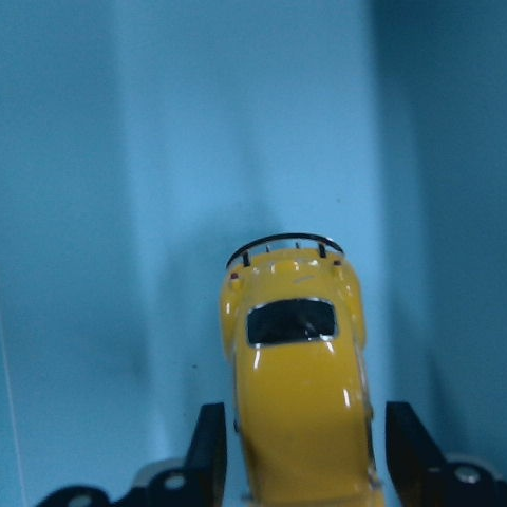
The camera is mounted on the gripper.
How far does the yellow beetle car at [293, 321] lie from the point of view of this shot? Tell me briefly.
Approximately 13.9cm.
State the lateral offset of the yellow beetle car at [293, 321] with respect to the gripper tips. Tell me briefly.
About 0.5cm to the left, I think.
